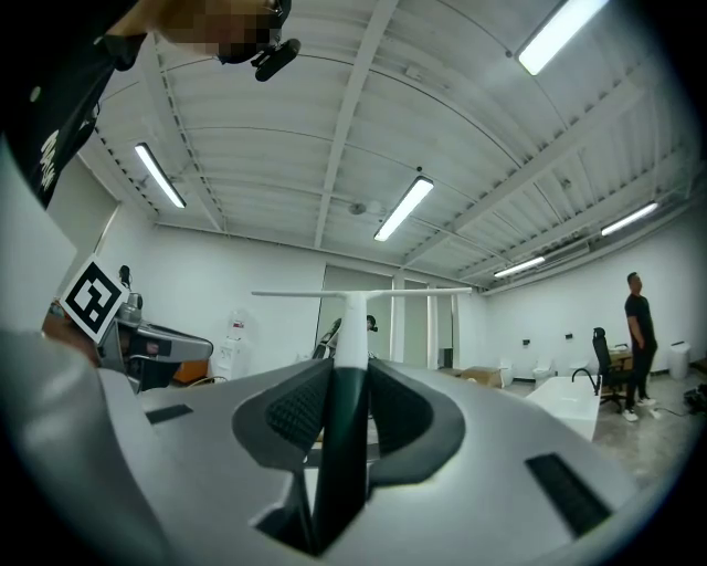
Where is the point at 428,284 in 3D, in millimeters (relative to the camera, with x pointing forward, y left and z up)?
(3781, -1774, -177)

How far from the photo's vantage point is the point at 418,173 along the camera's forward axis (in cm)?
157.0

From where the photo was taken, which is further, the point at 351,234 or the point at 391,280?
the point at 391,280

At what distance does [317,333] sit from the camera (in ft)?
9.193

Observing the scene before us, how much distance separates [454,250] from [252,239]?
396.5cm

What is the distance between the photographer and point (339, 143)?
3.925 ft

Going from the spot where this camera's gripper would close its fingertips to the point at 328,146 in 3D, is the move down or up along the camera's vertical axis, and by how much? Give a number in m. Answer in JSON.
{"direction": "up", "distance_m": 1.354}

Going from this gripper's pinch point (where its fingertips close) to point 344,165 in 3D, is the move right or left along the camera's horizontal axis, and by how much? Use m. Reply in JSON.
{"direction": "left", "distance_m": 0.106}

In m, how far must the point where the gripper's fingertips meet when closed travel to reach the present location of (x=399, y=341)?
3.356

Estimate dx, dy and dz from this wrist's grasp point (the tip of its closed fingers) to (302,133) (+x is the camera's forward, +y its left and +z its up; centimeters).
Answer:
(113.0, 49.1, 142.6)

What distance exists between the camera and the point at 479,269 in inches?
124.05

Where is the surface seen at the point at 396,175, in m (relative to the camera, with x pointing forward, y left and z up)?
(1.642, -0.463, 1.139)

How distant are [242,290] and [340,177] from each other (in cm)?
243.6

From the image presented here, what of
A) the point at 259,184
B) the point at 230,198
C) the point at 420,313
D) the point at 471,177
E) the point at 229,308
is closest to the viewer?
the point at 471,177

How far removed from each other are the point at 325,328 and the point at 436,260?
8.924ft

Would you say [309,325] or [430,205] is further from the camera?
[309,325]

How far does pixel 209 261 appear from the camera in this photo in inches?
99.20

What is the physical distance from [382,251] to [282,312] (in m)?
2.253

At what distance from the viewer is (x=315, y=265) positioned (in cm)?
313.1

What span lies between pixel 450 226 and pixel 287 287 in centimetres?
289.1

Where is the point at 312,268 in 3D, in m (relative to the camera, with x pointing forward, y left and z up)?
(3.098, 0.813, 0.178)

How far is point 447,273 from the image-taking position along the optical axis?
3694mm

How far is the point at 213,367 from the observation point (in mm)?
2031

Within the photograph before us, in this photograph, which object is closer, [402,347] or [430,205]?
[430,205]

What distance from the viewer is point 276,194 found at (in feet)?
6.604

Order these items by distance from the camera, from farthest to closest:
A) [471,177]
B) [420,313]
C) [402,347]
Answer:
[420,313] > [402,347] > [471,177]

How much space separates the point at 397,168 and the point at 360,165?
393 millimetres
